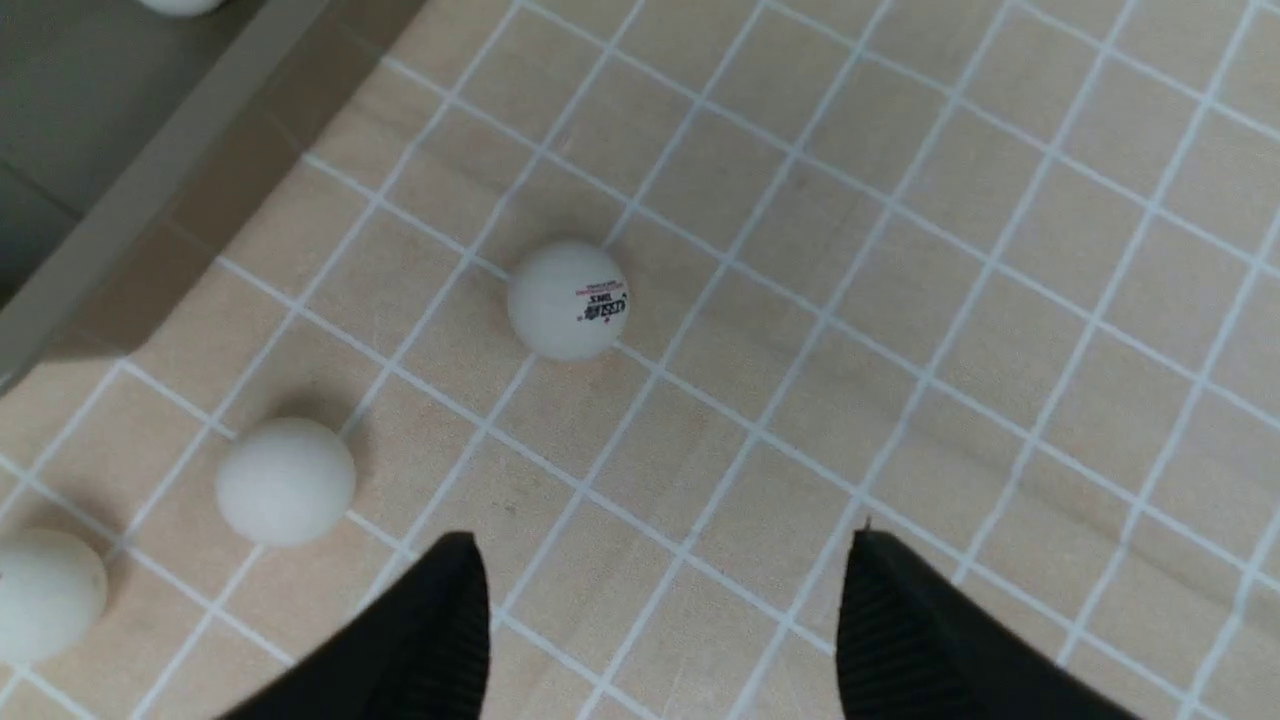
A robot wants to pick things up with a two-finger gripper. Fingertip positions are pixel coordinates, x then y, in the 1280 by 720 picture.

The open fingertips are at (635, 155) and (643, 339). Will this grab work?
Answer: No

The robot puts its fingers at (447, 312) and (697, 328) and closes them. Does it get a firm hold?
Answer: Yes

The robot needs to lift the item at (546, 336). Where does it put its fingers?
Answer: [[484, 339], [659, 291]]

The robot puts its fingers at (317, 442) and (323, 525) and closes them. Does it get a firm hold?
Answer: No

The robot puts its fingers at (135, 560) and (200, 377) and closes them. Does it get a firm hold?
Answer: No

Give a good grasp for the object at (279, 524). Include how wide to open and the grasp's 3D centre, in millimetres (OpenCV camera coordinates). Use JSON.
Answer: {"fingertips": [[268, 577], [335, 395]], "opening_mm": 61, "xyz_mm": [-110, 36, 293]}

